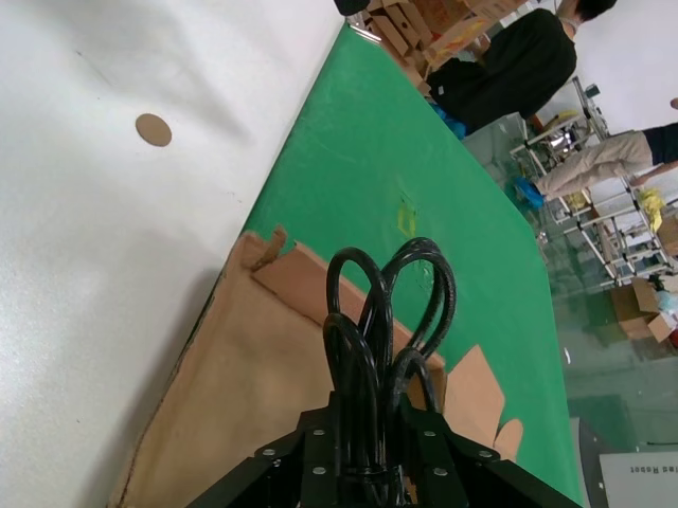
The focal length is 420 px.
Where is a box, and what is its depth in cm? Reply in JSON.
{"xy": [641, 320], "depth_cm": 446.0}
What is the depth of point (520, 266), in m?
0.720
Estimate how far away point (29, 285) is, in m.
0.209
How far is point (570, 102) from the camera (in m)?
4.321
